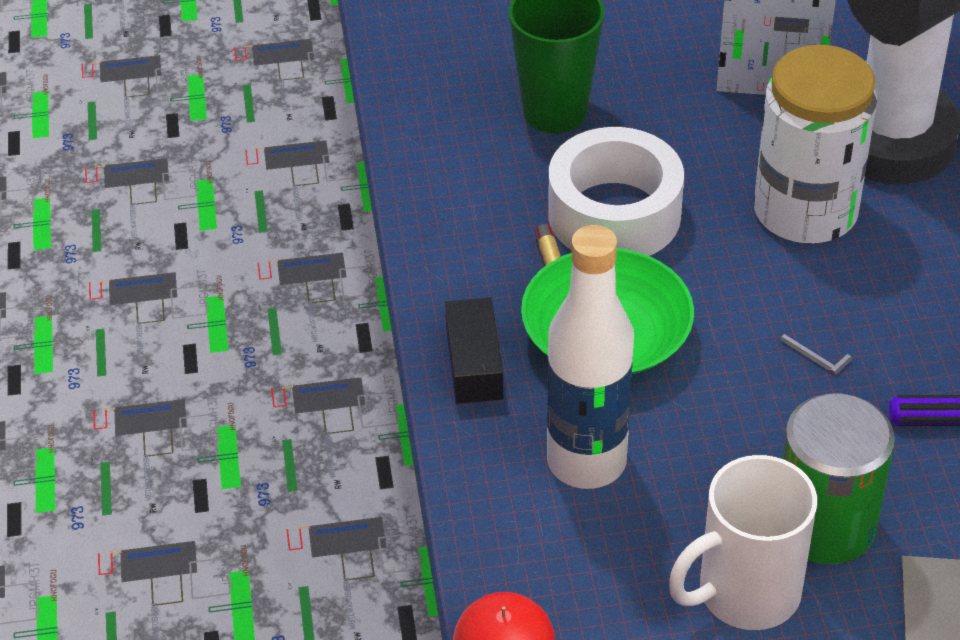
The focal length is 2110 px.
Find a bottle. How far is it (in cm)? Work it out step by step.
Pixel: (589, 369)
Edge pixels: (548, 356), (632, 357)
Apparent size = sqrt((632 - 548)^2 + (357 - 356)^2) = 84 px
Real size: about 5.9 cm
Depth = focal length * real size / apparent size = 2110 * 5.9 / 84 = 148.2 cm
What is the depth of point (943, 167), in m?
1.777
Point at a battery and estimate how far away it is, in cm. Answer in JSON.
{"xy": [547, 243], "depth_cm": 171.5}
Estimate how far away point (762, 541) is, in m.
1.400
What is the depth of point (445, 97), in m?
1.858
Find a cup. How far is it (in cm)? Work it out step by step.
Pixel: (555, 63)
Edge pixels: (516, 66), (594, 66)
Apparent size = 594 - 516 = 78 px
Real size: about 6.6 cm
Depth = focal length * real size / apparent size = 2110 * 6.6 / 78 = 178.5 cm
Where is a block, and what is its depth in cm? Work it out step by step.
Pixel: (474, 350)
Edge pixels: (449, 353), (498, 347)
Apparent size = sqrt((498 - 449)^2 + (353 - 347)^2) = 49 px
Real size: about 3.8 cm
Depth = focal length * real size / apparent size = 2110 * 3.8 / 49 = 163.6 cm
